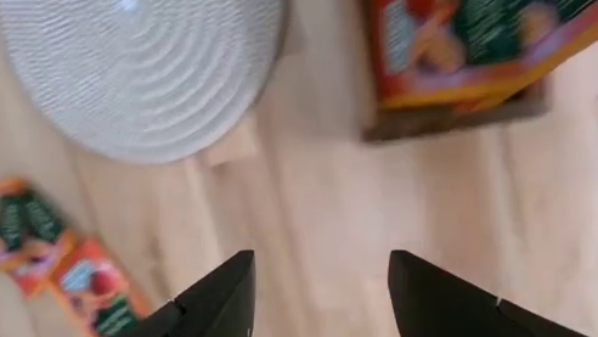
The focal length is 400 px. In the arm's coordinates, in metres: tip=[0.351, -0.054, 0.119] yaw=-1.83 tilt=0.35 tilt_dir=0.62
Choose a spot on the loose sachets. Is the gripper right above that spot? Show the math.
Loose sachets: pixel (40, 252)
Where the gripper would land: (367, 200)
Error right in the picture ~ -0.234 m
Error up in the picture ~ -0.047 m
Picture right, in the arm's axes = (cos(yaw), sin(yaw)) = (cos(-1.83), sin(-1.83)) = (-0.256, -0.967)
Picture up, in the arm's axes = (-sin(yaw), cos(yaw)) = (0.967, -0.256)
Move = error right * picture right + error up * picture up = -0.234 * (-0.256, -0.967) + (-0.047) * (0.967, -0.256) = (0.014, 0.238) m
New position = tip + move = (0.351, -0.054) + (0.014, 0.238) = (0.365, 0.184) m
Distance to move = sqrt(0.014**2 + 0.238**2) = 0.238 m
Lined up (within 0.02 m)? 0.238 >= 0.02, so no
